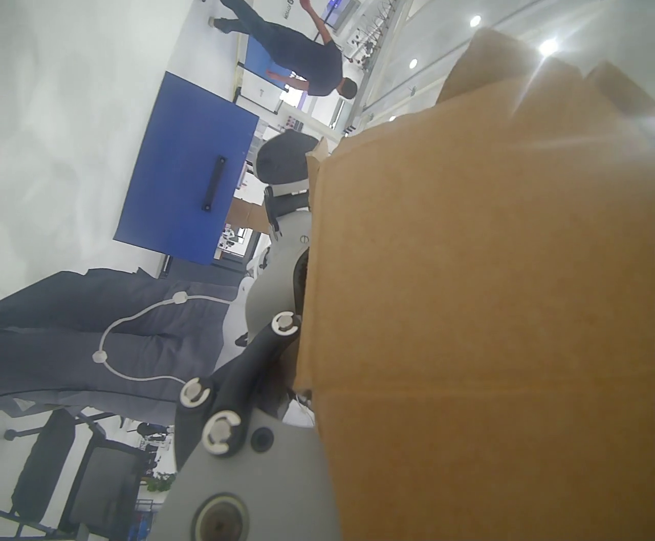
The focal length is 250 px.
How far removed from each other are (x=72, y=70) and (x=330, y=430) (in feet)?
1.230

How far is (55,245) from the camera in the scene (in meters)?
0.285

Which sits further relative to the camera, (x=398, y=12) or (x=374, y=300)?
(x=398, y=12)

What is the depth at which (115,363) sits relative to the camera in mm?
551

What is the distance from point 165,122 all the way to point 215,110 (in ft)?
0.378

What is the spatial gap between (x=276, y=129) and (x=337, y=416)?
668.2 cm

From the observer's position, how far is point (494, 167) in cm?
6.3

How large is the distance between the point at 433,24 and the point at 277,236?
21.267 feet

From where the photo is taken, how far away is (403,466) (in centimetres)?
5.4

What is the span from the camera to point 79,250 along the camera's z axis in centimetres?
34.8

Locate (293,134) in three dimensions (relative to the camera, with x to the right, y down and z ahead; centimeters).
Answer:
(-1.9, -10.6, 19.1)

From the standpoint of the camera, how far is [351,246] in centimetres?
7.7

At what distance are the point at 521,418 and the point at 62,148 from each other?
41.0 centimetres

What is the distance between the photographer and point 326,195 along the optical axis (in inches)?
3.37

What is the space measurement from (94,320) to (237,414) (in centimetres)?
79.2

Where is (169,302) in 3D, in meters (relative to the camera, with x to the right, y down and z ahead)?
(-0.447, 0.096, 0.724)

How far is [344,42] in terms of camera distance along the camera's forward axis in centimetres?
549.4

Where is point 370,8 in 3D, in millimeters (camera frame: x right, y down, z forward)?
(1069, -5371, 4665)

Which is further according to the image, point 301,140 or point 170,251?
point 170,251

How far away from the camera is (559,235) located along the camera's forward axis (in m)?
0.053

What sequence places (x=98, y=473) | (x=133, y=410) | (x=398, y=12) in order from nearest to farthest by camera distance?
1. (x=133, y=410)
2. (x=98, y=473)
3. (x=398, y=12)

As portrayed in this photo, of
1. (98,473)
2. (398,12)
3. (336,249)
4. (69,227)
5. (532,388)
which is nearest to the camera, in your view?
(532,388)

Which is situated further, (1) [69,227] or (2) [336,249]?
(1) [69,227]
